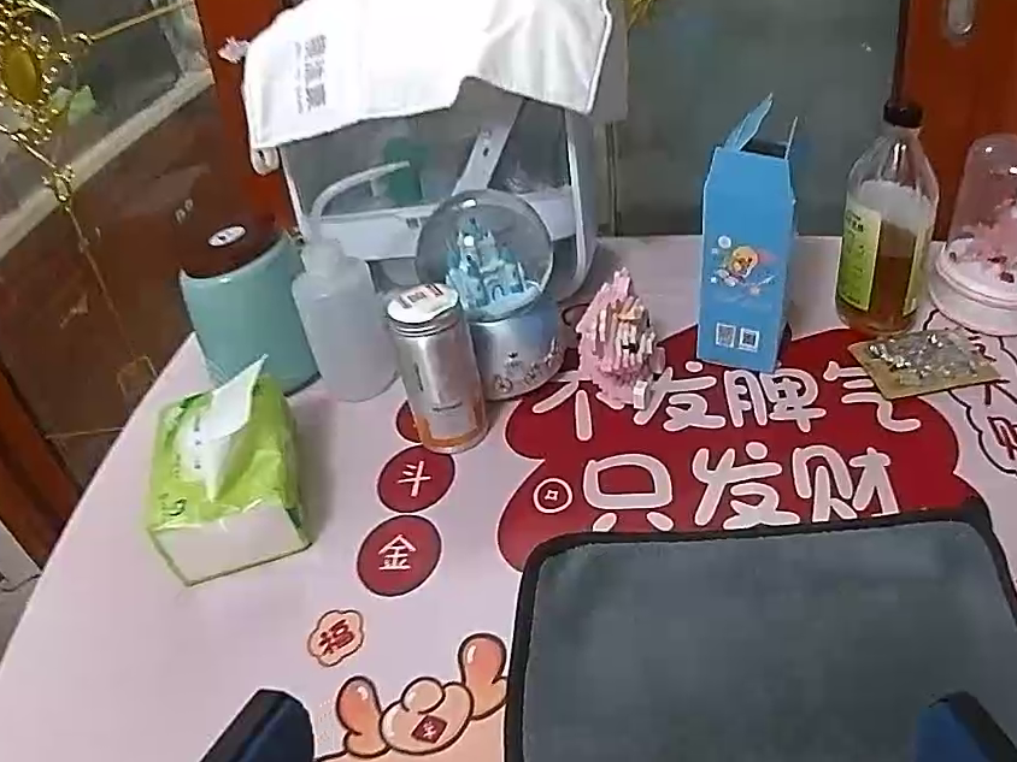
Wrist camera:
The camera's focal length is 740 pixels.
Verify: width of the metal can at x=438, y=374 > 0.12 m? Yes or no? no
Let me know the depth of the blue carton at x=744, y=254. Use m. About 0.495 m from the camera.
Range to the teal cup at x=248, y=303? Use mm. It's roughly 510 mm from the lens.
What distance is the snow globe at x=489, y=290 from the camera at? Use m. Its depth is about 0.513 m.
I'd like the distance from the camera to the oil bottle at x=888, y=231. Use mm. It's about 519 mm away.
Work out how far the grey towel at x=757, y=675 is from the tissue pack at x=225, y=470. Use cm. 34.0 cm or so.
